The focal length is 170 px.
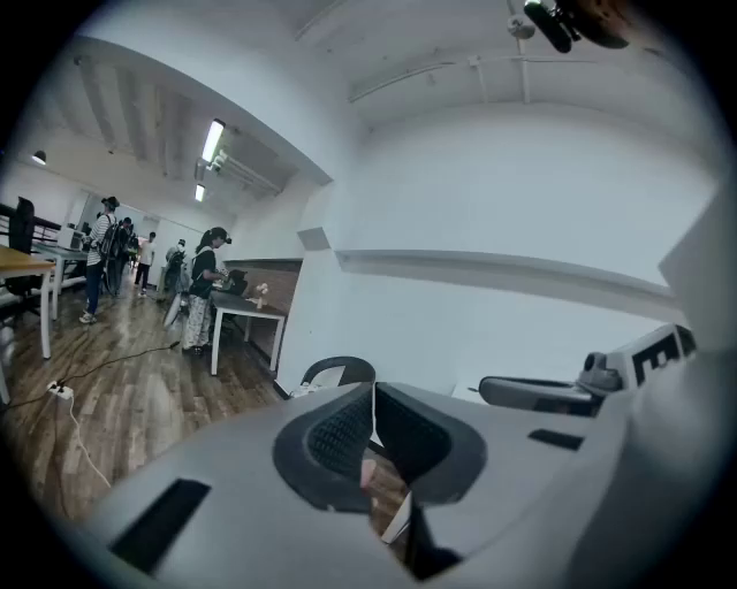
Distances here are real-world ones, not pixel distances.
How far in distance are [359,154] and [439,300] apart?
1.77m

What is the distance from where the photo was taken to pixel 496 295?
87.7cm

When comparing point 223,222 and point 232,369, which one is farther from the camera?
point 223,222

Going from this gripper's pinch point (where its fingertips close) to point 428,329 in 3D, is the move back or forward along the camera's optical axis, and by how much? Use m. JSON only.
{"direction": "forward", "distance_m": 0.954}

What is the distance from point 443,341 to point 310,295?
113.3cm

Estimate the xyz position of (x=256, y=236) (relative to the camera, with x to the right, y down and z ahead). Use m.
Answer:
(-2.264, -1.163, 2.988)

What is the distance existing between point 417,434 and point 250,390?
1.98 m

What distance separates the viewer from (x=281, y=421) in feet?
0.20

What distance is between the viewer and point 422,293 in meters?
1.14

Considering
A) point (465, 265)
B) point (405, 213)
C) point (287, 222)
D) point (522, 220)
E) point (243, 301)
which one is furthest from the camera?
point (287, 222)

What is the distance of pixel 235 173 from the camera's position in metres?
2.23

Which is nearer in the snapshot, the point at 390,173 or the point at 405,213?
the point at 405,213

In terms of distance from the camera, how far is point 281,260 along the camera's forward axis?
223.3cm

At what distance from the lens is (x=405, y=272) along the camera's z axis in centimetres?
122.9

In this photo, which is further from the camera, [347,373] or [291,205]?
[291,205]

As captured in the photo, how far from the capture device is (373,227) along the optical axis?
4.170ft

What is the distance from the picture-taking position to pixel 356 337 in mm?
1354

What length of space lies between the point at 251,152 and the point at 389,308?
11.235ft

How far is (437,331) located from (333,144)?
1855 millimetres

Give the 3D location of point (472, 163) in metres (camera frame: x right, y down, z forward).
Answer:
(0.697, -0.899, 0.922)

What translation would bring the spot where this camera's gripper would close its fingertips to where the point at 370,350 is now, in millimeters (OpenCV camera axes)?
(-12, 361, 1153)

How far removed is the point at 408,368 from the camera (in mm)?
1083

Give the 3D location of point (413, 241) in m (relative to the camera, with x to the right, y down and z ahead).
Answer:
(0.275, -0.344, 1.060)

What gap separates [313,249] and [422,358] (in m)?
1.34

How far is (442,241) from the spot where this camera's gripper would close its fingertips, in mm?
1009

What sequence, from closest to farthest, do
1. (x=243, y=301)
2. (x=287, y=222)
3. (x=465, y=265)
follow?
(x=465, y=265) → (x=243, y=301) → (x=287, y=222)

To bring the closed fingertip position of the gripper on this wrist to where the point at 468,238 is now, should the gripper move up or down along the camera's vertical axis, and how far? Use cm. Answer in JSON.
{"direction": "up", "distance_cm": 36.8}
